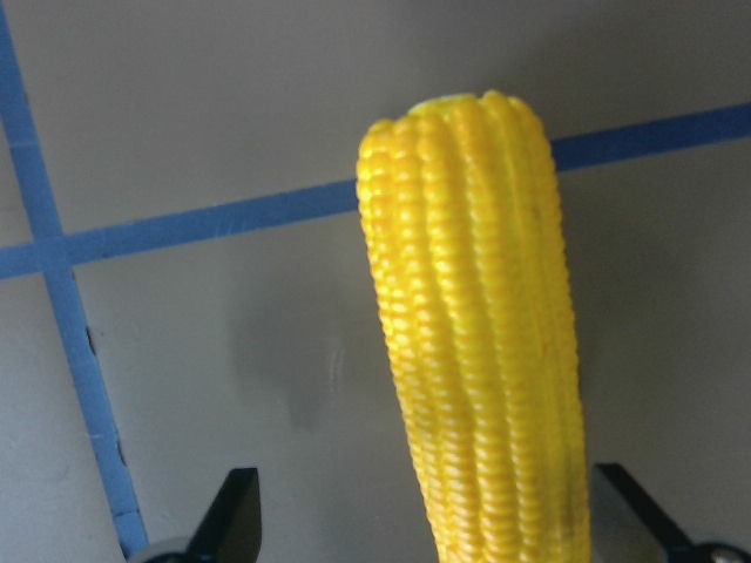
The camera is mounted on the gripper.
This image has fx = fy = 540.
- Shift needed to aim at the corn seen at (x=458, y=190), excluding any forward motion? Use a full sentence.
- For the TCP to aim directly at the corn seen at (x=458, y=190), the required in-plane correction is 0.2 inches to the right and 3.2 inches up.
